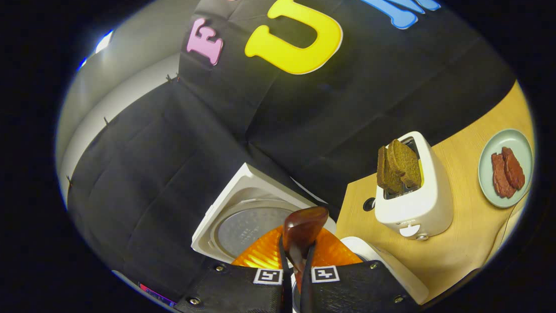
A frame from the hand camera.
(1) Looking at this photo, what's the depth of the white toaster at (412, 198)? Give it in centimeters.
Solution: Around 17.3cm.
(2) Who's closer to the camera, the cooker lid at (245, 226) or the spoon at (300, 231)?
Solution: The spoon.
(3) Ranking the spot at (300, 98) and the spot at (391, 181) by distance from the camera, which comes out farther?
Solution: The spot at (300, 98).
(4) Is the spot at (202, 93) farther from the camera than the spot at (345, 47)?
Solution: Yes.
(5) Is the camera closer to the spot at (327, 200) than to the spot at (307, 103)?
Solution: No.
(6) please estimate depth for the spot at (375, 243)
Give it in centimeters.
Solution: Around 30.2cm.
